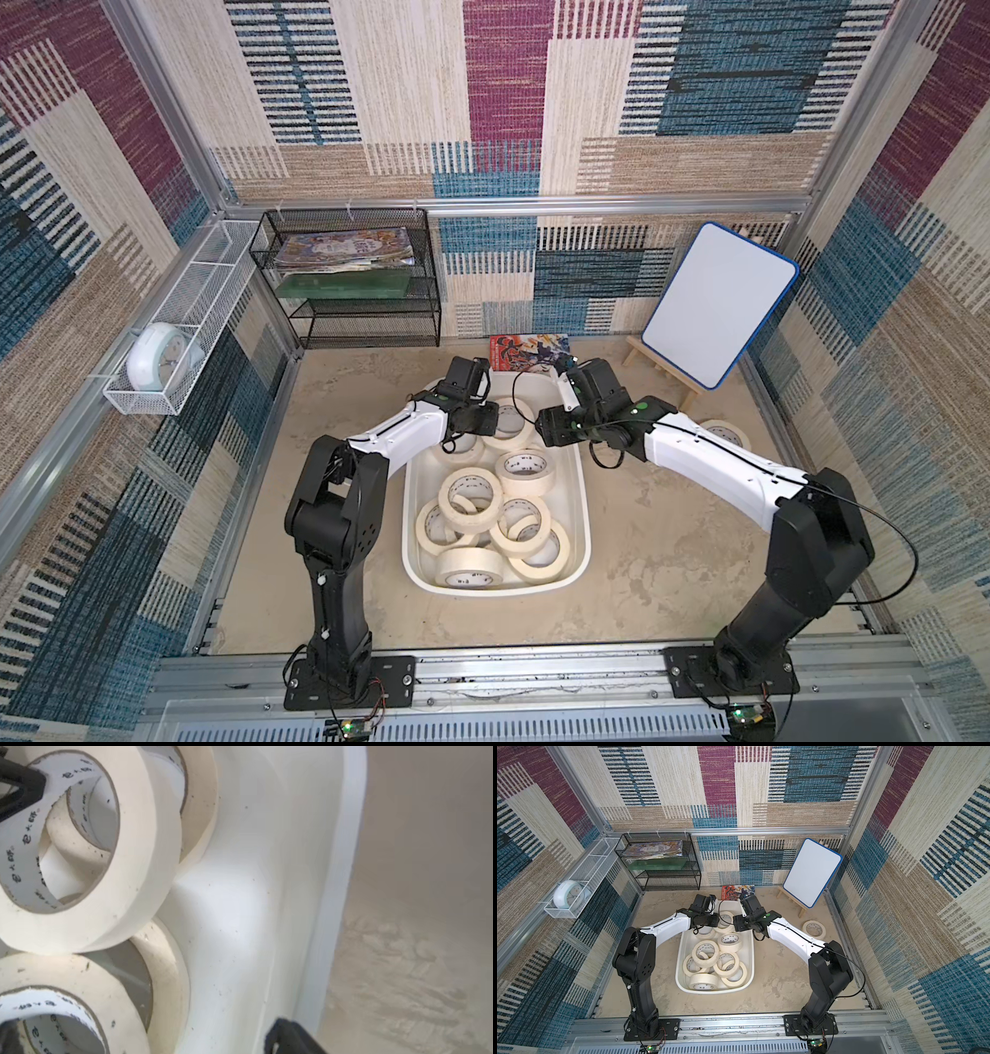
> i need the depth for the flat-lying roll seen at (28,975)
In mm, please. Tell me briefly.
163 mm, roughly.
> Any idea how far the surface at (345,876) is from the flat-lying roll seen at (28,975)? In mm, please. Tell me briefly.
Best guess: 151 mm.
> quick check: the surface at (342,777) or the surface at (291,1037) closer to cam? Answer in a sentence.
The surface at (291,1037) is closer.
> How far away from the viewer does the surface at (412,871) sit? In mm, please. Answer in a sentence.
It's roughly 263 mm from the lens.
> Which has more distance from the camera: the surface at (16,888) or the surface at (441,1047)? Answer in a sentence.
My answer is the surface at (441,1047).
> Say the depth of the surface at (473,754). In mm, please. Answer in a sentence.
Its depth is about 272 mm.
